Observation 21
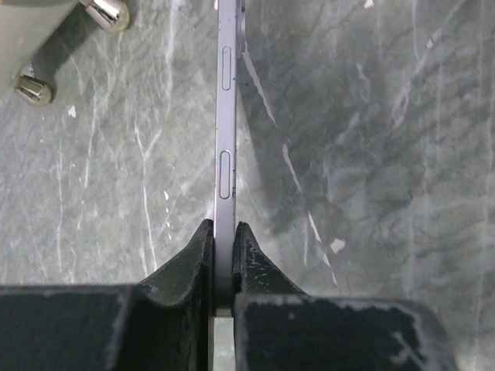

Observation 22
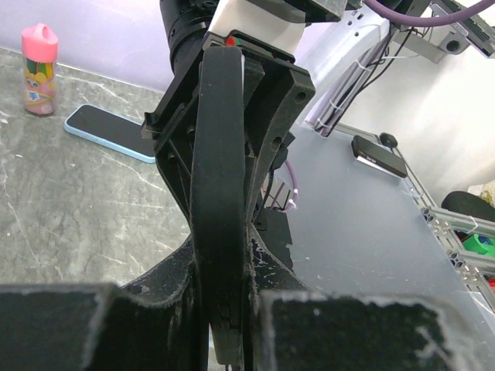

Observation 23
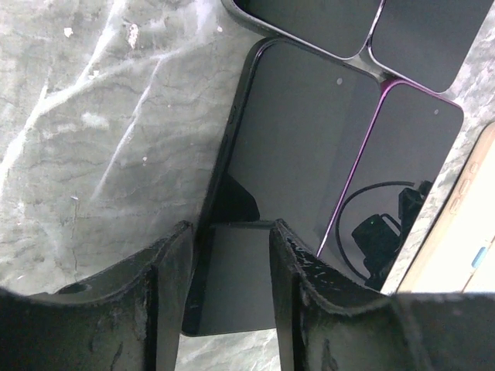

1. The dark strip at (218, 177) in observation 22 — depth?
Close to 7.2 cm.
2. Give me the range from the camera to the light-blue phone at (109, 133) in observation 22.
Approximately 53.1 cm.
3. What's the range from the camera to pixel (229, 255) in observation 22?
Pixel (229, 255) in observation 22 sits about 7.3 cm away.
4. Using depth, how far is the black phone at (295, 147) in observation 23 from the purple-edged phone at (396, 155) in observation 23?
My estimate is 6.6 cm.
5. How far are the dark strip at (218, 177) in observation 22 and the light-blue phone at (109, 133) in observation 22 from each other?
About 51.3 cm, straight-line.
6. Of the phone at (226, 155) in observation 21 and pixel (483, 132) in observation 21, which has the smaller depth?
That's the phone at (226, 155) in observation 21.
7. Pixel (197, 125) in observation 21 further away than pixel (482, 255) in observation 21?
yep
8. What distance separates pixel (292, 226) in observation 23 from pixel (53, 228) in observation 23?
The distance is about 10.8 cm.
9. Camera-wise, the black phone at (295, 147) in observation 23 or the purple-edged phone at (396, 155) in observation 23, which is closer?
Should be the black phone.
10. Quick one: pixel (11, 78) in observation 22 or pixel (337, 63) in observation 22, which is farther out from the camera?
The farther one is pixel (11, 78) in observation 22.
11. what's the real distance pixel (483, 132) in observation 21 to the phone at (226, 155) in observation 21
Just about 11.0 cm.
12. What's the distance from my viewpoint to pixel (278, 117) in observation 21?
I'd estimate 19.1 cm.
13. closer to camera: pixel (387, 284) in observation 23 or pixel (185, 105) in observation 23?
I'd say pixel (185, 105) in observation 23.
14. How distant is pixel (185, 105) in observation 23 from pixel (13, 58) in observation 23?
It comes to 5.7 cm.
